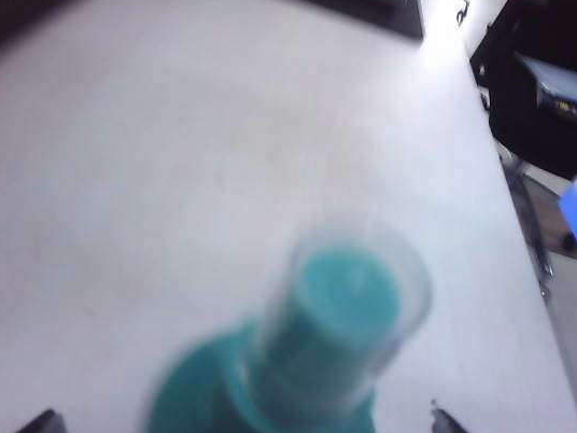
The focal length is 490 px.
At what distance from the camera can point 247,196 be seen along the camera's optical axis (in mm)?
250

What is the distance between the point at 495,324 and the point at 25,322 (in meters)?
0.202

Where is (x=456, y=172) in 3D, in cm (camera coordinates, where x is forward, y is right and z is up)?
(32.7, 11.2, 2.9)

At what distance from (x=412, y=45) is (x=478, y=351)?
33.9 centimetres

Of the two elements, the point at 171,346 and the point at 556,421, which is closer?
the point at 171,346

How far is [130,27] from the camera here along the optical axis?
0.341 meters

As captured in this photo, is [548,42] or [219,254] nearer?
[219,254]

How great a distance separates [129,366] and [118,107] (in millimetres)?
158

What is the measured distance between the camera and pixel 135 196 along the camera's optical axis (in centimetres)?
22.8

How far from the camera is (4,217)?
198 mm

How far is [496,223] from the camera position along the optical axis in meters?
0.298

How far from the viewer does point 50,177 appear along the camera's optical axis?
0.221 meters

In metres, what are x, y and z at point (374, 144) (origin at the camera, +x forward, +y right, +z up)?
(0.323, 0.056, 0.047)

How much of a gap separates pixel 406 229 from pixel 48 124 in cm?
19.3

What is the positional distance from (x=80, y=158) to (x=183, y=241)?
0.068 meters

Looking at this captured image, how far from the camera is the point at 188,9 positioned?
0.389 meters

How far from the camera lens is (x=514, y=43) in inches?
51.76

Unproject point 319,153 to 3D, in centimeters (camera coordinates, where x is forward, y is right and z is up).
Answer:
(29.7, 1.9, 3.8)

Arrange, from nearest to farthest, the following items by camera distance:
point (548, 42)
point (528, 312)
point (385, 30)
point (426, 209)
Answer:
point (528, 312) < point (426, 209) < point (385, 30) < point (548, 42)

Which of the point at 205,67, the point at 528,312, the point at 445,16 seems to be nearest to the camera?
the point at 528,312

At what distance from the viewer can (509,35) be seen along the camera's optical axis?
126.9cm

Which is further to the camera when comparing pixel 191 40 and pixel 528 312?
pixel 191 40

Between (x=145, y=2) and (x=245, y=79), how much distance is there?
111 mm
